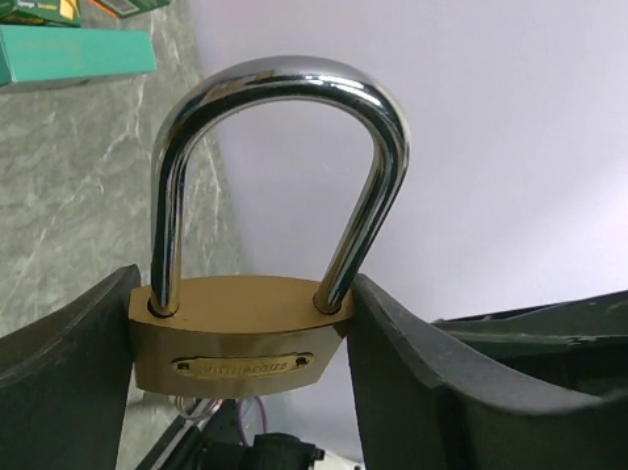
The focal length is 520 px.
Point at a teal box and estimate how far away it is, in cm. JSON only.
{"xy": [1, 58], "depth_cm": 36.1}
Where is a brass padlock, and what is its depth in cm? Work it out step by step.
Pixel: (235, 335)
Opposite edges: (153, 212), (370, 246)
Size in the image = √((370 − 153)² + (246 − 212)²) = 220 px
Physical size ≈ 4.4 cm
Distance = focal length × physical size ÷ size in the image = 520 × 4.4 ÷ 220 = 10.4 cm
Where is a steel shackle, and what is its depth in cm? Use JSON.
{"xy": [267, 79], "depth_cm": 7.6}
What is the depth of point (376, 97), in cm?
8.0
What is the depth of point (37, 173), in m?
0.437
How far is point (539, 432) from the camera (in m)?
0.045
